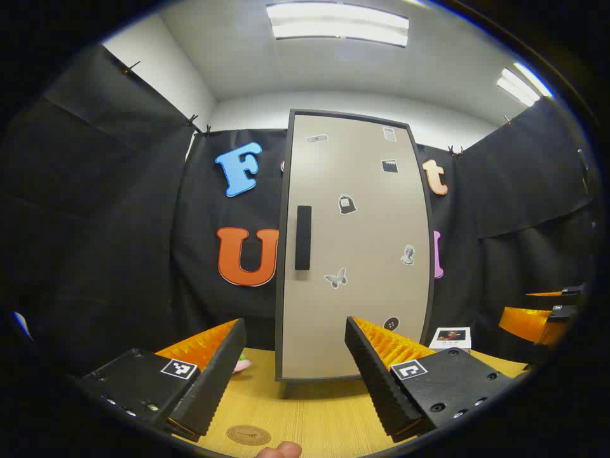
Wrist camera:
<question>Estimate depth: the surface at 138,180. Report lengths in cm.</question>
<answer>The surface at 138,180 is at a depth of 62.5 centimetres.</answer>
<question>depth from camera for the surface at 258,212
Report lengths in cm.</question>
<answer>The surface at 258,212 has a depth from the camera of 92.0 centimetres.</answer>
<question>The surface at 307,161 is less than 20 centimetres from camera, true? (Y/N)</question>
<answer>N.</answer>
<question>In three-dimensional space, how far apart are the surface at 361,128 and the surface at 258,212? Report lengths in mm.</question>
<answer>The surface at 361,128 and the surface at 258,212 sit about 612 millimetres from each other.</answer>
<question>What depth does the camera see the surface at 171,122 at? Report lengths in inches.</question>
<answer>From where the picture was taken, the surface at 171,122 is about 28.9 inches away.</answer>
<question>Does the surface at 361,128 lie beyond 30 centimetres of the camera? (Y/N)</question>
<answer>Y.</answer>
